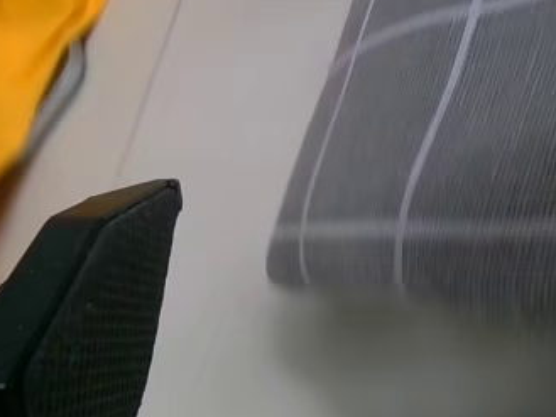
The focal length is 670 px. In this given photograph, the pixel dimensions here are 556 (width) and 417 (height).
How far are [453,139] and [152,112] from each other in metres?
0.20

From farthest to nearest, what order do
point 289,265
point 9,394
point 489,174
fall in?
point 289,265 > point 489,174 > point 9,394

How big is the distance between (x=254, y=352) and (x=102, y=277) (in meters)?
0.08

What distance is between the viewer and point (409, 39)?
0.367ft

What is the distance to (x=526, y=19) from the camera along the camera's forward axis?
87 millimetres

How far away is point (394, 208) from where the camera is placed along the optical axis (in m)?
0.10

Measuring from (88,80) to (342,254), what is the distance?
0.27m

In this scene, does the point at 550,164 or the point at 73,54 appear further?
the point at 73,54

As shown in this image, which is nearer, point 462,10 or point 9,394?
point 9,394

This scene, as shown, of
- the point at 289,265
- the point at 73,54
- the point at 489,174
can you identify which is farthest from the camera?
the point at 73,54

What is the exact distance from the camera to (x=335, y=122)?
12.6 centimetres

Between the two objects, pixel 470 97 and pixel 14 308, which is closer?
pixel 14 308

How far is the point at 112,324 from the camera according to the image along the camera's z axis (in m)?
0.08

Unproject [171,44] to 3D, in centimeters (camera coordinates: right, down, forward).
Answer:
(-4.5, -7.0, 28.4)

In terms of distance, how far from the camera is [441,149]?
94mm

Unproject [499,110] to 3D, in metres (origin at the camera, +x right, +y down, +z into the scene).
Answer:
(0.029, -0.013, 0.085)

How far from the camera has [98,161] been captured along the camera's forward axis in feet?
0.97

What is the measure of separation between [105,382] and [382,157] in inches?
2.13

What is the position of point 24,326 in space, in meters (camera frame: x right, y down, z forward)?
(-0.023, 0.011, 0.065)

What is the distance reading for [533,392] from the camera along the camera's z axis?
3.77 inches

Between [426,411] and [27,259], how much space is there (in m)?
0.07

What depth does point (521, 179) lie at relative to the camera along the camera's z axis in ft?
0.26

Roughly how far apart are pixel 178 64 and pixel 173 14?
0.133 feet
